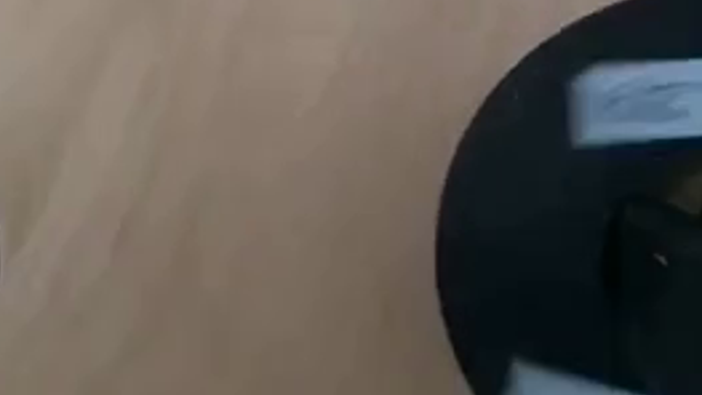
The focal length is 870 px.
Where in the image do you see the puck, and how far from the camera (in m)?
[540,206], 0.113 m

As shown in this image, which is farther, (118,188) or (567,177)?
(118,188)

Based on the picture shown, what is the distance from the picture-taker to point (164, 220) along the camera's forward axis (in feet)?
0.51

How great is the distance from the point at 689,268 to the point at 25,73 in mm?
123

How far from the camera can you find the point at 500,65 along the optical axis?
15.4cm

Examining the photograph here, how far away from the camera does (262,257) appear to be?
0.15m

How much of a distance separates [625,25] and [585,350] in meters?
0.04

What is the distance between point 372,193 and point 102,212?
0.05 metres

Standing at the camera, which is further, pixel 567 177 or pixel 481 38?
pixel 481 38

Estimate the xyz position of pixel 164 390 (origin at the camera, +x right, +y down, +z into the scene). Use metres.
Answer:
(-0.032, 0.033, 0.150)

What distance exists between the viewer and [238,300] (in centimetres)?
15.2

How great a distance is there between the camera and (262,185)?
15.4 centimetres

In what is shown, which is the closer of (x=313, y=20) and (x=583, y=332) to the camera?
(x=583, y=332)

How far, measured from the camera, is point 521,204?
0.372ft

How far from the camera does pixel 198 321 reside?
0.497 ft

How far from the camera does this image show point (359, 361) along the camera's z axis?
0.487ft

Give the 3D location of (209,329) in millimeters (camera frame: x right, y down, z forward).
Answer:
(-25, 23, 151)

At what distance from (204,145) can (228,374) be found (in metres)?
0.04
